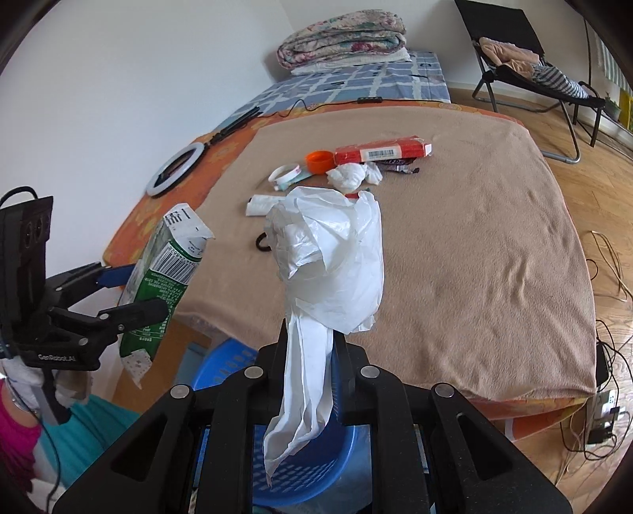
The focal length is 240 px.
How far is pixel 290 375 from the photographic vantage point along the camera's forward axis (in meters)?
0.083

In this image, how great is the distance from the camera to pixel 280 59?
3.394 feet

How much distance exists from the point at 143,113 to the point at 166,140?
0.541 feet

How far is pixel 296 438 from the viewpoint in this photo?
0.239 ft

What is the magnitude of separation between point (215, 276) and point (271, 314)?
0.389 feet

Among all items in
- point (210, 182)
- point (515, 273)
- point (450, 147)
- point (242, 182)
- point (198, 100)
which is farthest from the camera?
point (198, 100)

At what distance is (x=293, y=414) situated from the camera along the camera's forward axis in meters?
0.076

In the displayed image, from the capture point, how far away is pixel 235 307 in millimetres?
288

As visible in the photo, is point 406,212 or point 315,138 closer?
point 406,212

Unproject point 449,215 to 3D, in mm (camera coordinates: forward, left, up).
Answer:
(265, -172, 59)

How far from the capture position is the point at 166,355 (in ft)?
2.233

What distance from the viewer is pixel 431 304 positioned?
8.61 inches

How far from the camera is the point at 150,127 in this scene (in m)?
0.681

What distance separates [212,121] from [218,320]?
1047 millimetres

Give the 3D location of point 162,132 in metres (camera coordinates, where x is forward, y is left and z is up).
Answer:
(0.733, 0.598, 0.522)

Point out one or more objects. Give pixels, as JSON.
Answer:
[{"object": "white plastic bag", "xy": [332, 261]}]

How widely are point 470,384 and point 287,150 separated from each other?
498 millimetres

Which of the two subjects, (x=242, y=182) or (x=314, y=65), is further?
(x=314, y=65)
